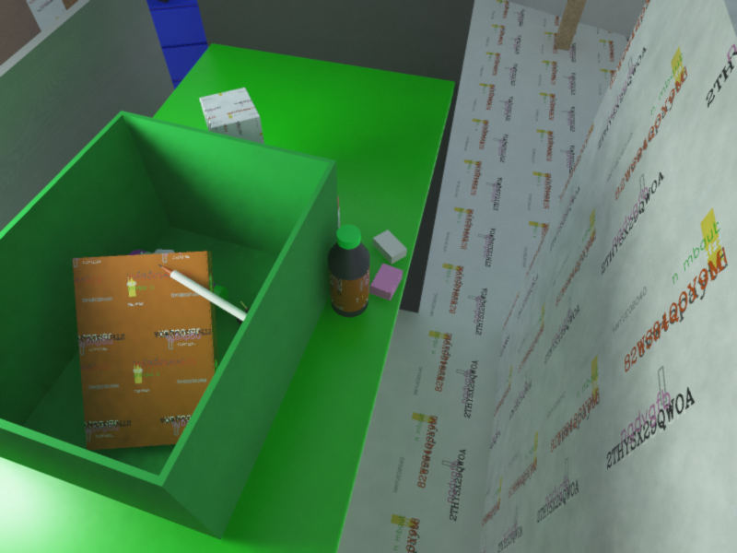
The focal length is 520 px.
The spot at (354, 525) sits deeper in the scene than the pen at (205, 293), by 32.8 inches.
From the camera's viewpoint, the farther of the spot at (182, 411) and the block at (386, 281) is the block at (386, 281).
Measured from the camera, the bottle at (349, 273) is 26.6 inches away.
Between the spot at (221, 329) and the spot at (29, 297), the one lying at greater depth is the spot at (221, 329).
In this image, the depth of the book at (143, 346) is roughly 24.3 inches.
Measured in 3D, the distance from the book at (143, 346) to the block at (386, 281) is 13.4 inches.
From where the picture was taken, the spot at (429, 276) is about 77.0 inches away.
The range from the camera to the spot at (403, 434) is 62.8 inches.
